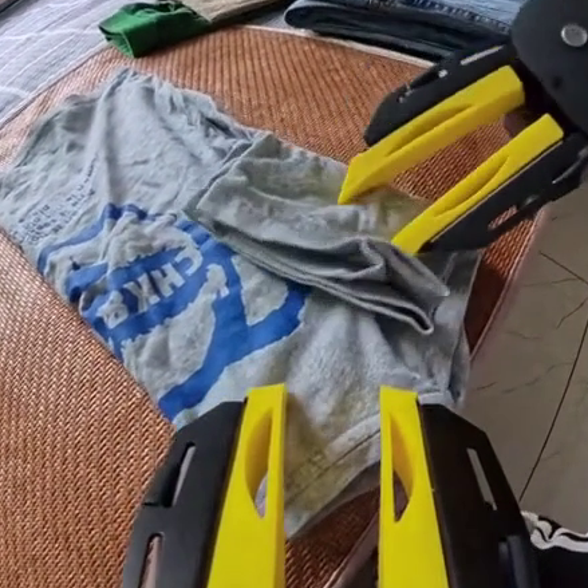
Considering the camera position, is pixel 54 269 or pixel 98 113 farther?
pixel 98 113

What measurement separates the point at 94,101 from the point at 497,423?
1.446 meters

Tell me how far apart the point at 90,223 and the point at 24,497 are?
342mm

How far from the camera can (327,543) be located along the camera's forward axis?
0.884ft

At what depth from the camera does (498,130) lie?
541mm

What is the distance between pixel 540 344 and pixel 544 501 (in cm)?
60.0

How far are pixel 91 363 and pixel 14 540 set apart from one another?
0.691ft

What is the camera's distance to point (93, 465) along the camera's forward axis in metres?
0.312

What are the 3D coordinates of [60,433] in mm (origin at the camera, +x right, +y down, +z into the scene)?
(-246, 128, 334)

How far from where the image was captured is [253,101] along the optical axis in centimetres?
61.2

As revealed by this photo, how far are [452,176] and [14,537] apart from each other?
2.222 feet

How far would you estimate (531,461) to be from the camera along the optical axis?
104.0 centimetres

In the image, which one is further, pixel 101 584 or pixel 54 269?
pixel 54 269

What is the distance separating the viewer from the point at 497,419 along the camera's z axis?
1129mm

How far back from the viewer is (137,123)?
0.586 metres

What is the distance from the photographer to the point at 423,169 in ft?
1.611

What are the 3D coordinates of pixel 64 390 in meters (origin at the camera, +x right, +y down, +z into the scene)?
(-0.251, 0.090, 0.362)

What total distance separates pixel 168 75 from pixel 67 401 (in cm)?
66.1

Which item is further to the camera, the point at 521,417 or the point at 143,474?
the point at 521,417

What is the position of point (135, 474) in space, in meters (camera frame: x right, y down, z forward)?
(-0.150, 0.157, 0.304)

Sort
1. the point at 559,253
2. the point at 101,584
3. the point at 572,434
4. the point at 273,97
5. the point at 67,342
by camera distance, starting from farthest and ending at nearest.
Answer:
1. the point at 559,253
2. the point at 572,434
3. the point at 273,97
4. the point at 67,342
5. the point at 101,584

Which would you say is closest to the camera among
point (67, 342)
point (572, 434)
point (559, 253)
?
point (67, 342)

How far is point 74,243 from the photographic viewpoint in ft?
1.501
